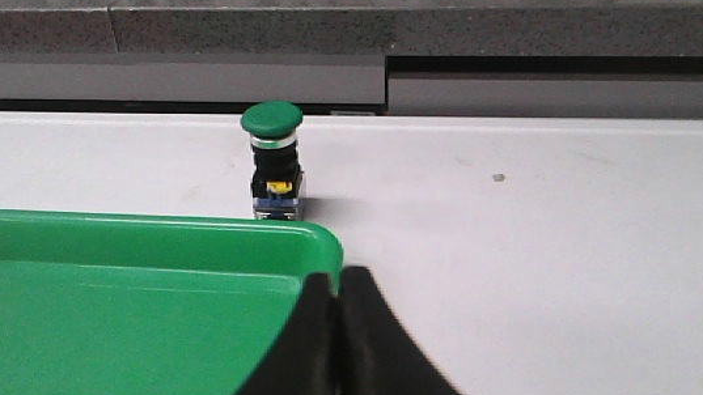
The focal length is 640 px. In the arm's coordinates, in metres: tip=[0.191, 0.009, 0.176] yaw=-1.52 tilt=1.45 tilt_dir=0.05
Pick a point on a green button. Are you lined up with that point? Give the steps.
Green button: at (270, 119)
Going straight down, the gripper lands: below the picture
Error right in the picture ≈ -0.044 m
Error up in the picture ≈ 0.264 m
Picture right, in the arm's axes = (cos(yaw), sin(yaw)) = (cos(-1.52), sin(-1.52)) = (0.051, -0.999)
Picture up, in the arm's axes = (-sin(yaw), cos(yaw)) = (0.999, 0.051)
Move = error right × picture right + error up × picture up = -0.044 × (0.051, -0.999) + 0.264 × (0.999, 0.051) = (0.261, 0.057) m
Target = tip + move = (0.191, 0.009) + (0.261, 0.057) = (0.452, 0.066) m
Length of the move = √(0.261² + 0.057²) = 0.267 m
Lined up (within 0.02 m)? 0.267 ≥ 0.02, so no
